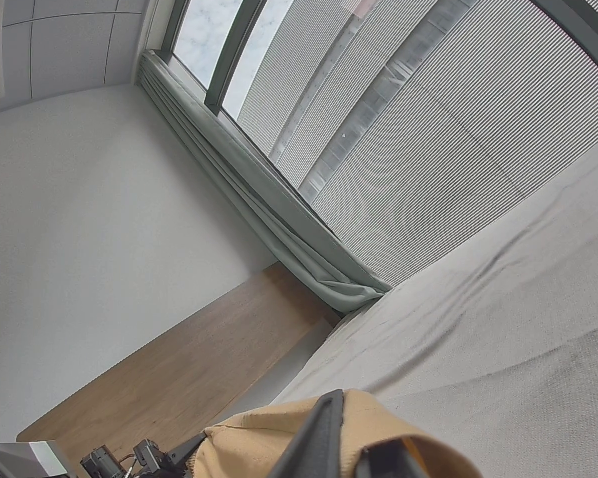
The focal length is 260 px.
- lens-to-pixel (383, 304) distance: 96.1 centimeters
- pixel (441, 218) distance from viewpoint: 90.9 centimeters
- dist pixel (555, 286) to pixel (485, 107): 75.1 centimeters
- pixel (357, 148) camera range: 106.4 centimeters
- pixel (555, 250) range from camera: 29.2 centimeters
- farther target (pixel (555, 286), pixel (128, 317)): pixel (128, 317)
